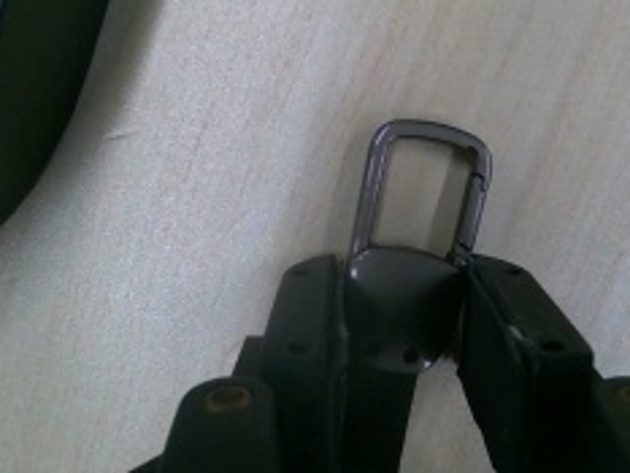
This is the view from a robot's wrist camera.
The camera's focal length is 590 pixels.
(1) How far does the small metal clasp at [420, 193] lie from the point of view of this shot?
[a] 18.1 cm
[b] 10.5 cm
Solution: b
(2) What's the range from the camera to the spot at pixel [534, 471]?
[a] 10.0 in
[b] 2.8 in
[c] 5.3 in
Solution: b
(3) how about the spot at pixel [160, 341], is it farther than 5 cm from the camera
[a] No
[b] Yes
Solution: b
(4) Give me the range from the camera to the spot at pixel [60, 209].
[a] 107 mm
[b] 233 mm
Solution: a
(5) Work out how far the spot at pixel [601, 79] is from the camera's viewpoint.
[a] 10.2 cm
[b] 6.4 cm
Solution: a
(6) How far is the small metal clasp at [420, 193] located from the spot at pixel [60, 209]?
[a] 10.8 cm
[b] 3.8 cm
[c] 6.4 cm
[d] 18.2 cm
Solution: c
